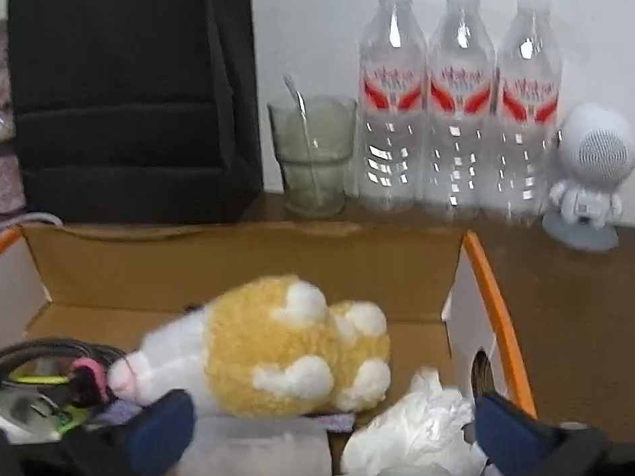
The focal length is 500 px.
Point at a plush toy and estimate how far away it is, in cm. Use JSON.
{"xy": [268, 348], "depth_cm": 19.4}
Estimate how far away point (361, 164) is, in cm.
48.8
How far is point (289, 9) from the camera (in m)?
0.454
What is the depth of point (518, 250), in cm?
43.8
